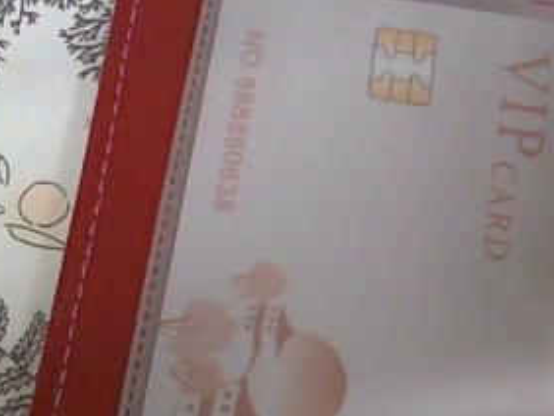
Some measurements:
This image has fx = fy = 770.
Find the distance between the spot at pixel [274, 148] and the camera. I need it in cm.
approximately 11.0 cm
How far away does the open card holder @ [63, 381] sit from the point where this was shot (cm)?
approximately 9.8 cm
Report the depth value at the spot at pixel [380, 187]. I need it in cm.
approximately 10.8 cm
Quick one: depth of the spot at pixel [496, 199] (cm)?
approximately 10.7 cm
